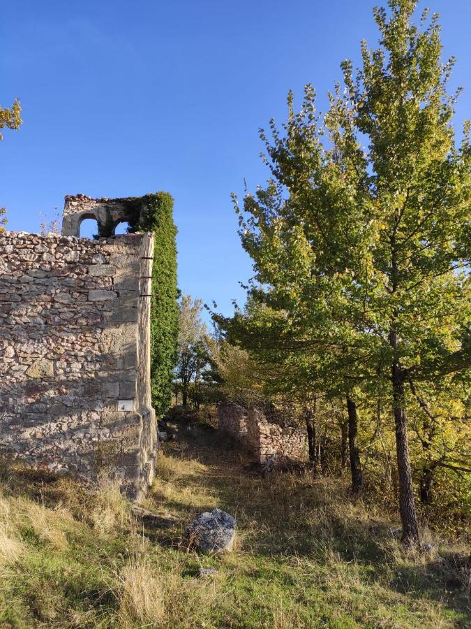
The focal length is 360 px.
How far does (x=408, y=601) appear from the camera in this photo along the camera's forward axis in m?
4.59

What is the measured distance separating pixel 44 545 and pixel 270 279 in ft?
17.7

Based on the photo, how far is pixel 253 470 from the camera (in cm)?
1267

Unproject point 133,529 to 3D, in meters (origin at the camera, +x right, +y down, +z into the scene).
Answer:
(-1.63, 3.43, 5.82)

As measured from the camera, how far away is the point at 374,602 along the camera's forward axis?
14.7 feet

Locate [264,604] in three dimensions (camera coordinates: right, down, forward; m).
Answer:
(0.33, 3.35, 4.22)

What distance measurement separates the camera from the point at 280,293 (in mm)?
6090

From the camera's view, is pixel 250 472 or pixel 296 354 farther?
pixel 250 472

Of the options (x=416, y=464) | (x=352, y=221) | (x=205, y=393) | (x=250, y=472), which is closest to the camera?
(x=352, y=221)

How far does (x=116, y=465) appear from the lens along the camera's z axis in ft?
23.1

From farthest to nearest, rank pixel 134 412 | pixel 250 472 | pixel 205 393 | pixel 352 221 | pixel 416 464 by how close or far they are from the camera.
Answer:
1. pixel 205 393
2. pixel 250 472
3. pixel 416 464
4. pixel 134 412
5. pixel 352 221

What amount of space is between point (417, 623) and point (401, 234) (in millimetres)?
5857

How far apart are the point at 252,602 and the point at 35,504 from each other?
3.75 meters

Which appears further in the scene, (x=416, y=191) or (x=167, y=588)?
(x=416, y=191)

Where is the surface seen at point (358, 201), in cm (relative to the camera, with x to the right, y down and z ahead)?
(222, -204, 659)

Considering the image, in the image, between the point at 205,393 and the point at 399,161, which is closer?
the point at 399,161

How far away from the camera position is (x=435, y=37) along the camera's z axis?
23.4ft

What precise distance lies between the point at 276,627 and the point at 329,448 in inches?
404

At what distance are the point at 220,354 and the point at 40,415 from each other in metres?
10.5

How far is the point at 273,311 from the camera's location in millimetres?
9992

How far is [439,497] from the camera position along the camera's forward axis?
1052 centimetres

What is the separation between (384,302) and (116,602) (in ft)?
17.2

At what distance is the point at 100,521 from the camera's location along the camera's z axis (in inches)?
228
